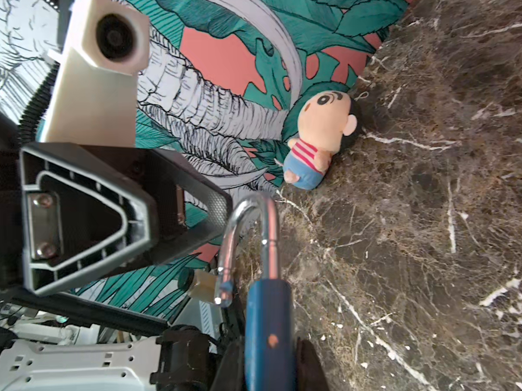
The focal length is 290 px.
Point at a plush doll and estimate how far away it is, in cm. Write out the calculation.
Location: (328, 117)
Edge pixels: (284, 177), (350, 97)
Span in the image = √((350 - 284)² + (177 - 97)²) = 104 px
Real span ≈ 16.9 cm
Distance = focal length × real span / span in the image = 290 × 16.9 / 104 = 47.1 cm
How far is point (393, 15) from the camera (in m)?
0.62
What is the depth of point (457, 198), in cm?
33.7
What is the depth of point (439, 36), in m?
0.47
